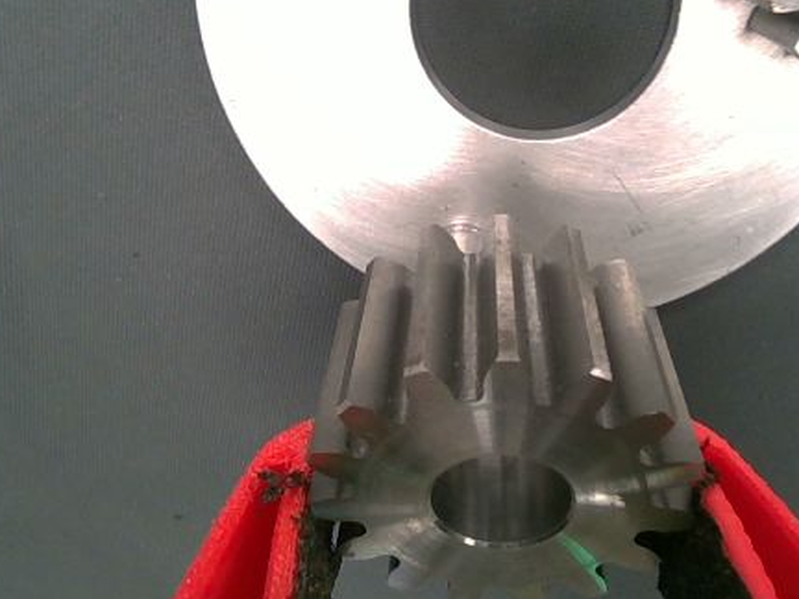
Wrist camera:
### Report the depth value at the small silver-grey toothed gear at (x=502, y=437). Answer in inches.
3.0 in

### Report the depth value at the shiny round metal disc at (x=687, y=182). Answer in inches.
5.8 in

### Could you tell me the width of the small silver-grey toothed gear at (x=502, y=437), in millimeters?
42 mm

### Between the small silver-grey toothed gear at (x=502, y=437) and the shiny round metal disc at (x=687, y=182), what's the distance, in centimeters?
9.3 cm

